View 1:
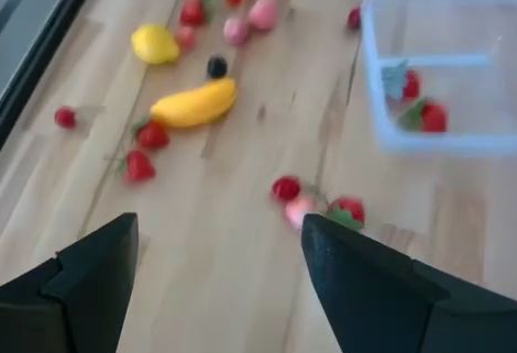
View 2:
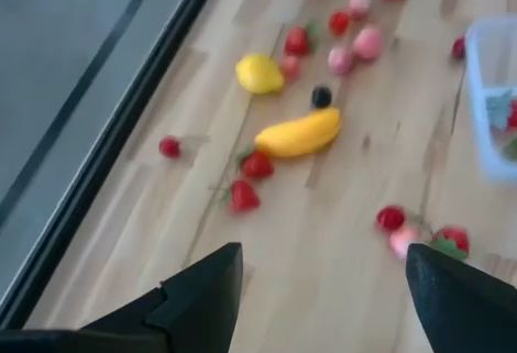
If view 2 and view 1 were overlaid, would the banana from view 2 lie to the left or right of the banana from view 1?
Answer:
Right.
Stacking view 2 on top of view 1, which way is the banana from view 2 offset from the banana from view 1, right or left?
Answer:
Right.
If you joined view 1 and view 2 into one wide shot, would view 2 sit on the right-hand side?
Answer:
No.
